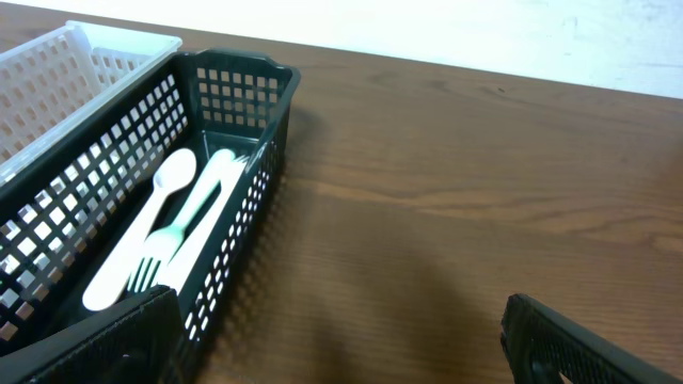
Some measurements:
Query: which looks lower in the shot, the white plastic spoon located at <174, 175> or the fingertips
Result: In the shot, the fingertips appear lower than the white plastic spoon located at <174, 175>.
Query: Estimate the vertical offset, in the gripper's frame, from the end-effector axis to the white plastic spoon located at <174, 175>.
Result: You'd move 0.046 m down.
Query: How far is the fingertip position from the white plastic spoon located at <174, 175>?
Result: 0.267 m in a straight line.
